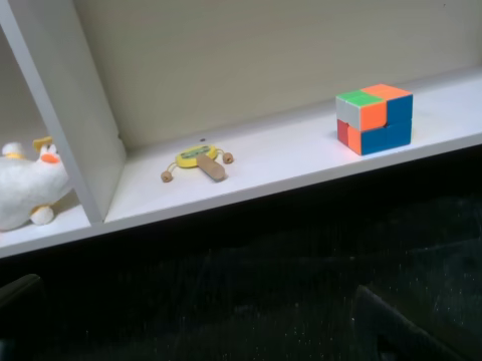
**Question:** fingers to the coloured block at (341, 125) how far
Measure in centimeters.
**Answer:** 29.6

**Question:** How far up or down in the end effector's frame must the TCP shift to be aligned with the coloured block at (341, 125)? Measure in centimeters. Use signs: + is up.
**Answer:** -3.5

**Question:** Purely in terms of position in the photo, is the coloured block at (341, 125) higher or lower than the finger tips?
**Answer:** higher

